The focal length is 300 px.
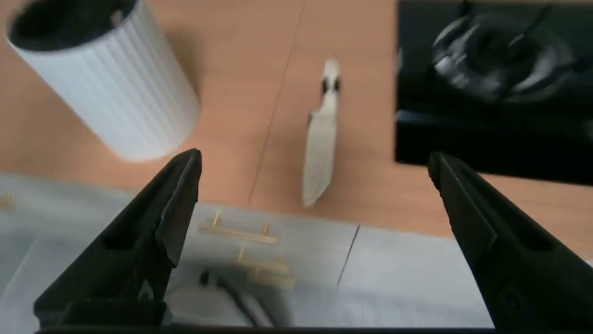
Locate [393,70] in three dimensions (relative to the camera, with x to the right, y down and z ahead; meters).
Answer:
(0.179, -0.176, 0.547)

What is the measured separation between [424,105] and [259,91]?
281 millimetres

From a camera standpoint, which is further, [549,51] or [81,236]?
[81,236]

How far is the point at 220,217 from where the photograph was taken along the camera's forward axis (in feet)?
1.749

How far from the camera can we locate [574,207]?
0.408 metres

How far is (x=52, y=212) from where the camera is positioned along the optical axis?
780mm

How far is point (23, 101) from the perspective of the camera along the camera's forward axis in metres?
0.541

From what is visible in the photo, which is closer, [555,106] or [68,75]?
[68,75]

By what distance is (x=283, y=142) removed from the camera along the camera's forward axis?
47.5 centimetres

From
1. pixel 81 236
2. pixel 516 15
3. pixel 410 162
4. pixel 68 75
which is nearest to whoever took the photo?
pixel 68 75

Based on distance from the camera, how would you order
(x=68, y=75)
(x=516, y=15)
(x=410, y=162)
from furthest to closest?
(x=516, y=15)
(x=410, y=162)
(x=68, y=75)

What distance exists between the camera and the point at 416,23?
609mm

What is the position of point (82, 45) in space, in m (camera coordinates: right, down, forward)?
(-0.213, -0.121, 0.300)

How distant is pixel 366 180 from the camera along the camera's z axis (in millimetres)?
437

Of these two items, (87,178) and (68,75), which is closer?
(68,75)

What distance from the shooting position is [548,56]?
21.17 inches

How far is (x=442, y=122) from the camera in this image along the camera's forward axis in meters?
0.481

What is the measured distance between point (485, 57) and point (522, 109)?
11.6 cm

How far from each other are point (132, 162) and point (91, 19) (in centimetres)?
20.4

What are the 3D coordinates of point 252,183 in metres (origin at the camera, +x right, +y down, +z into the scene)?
(-0.062, 0.024, 0.440)

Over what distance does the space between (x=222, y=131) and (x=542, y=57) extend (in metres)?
0.579

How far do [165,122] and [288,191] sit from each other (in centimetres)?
19.8

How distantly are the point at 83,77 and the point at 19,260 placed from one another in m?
1.308
